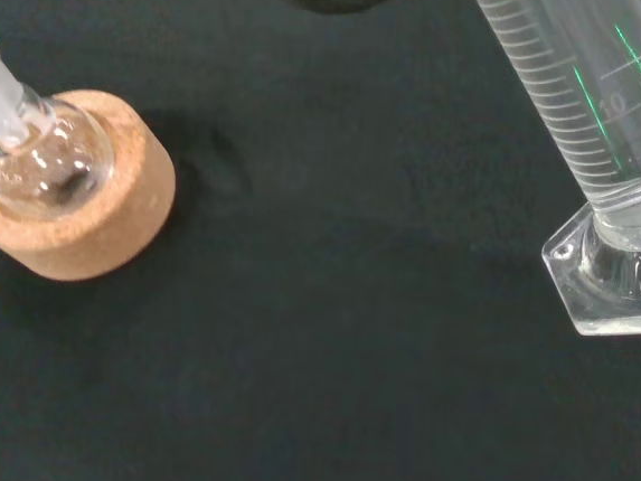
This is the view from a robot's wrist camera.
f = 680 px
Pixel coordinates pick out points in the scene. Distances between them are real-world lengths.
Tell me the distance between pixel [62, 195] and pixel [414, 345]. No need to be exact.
The distance is about 15 centimeters.

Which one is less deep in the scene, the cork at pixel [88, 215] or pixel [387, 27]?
That would be the cork at pixel [88, 215].

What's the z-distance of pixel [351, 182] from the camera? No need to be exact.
The camera is 28 centimeters from pixel [351, 182].

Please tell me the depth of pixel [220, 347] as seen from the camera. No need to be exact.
It's about 26 centimeters away.

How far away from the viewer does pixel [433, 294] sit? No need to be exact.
About 25 centimeters.

